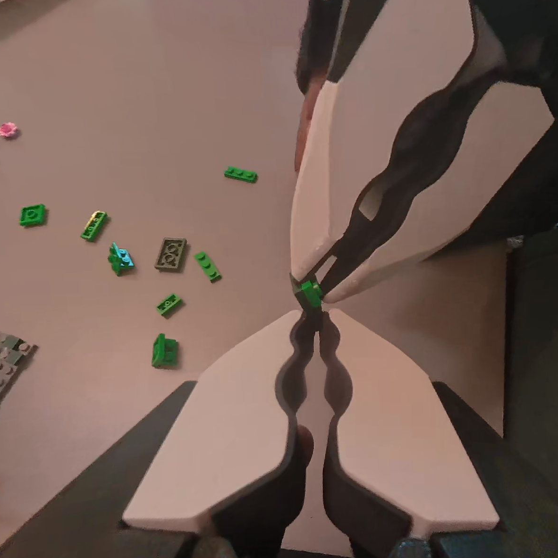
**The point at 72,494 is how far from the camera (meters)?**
Looks like 0.065 meters.

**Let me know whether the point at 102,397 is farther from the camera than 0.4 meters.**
No.

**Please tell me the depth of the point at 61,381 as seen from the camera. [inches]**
Roughly 9.4 inches.

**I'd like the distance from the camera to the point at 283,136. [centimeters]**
Somewhere near 32.7 centimeters.

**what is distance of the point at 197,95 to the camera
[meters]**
0.369 meters from the camera.

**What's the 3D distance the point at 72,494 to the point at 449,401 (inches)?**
The distance is about 3.1 inches.

